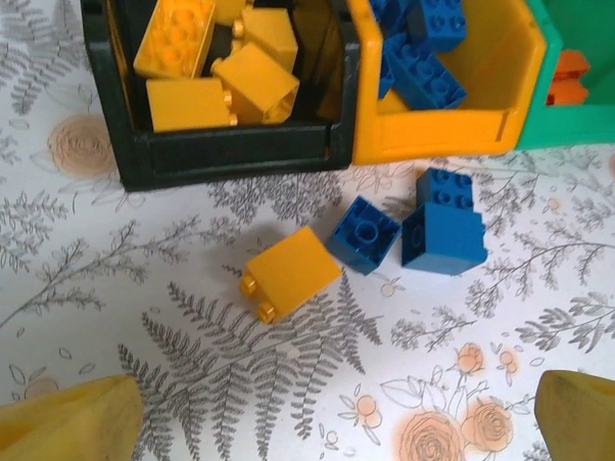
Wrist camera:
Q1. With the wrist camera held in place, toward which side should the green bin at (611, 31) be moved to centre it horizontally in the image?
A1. left

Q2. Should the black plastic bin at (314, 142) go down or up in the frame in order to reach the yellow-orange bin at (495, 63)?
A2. up

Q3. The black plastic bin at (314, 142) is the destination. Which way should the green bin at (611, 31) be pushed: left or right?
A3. left

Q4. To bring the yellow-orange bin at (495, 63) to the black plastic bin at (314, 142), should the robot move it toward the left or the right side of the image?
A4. left

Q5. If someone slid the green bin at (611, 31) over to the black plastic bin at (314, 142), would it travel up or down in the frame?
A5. down

